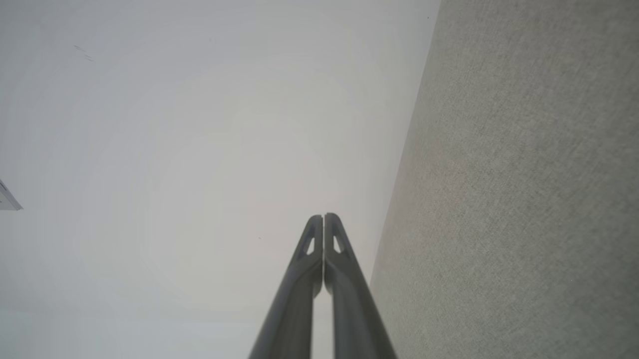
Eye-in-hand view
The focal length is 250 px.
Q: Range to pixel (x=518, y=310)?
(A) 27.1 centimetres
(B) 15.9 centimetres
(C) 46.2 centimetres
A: B
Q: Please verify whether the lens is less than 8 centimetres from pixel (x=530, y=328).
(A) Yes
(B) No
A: B
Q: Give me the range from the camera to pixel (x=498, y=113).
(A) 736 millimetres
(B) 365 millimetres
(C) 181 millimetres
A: C
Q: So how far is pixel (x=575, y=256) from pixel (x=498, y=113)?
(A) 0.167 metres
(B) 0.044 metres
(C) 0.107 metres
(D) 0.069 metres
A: C
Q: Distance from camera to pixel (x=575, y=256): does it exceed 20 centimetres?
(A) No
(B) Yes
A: A
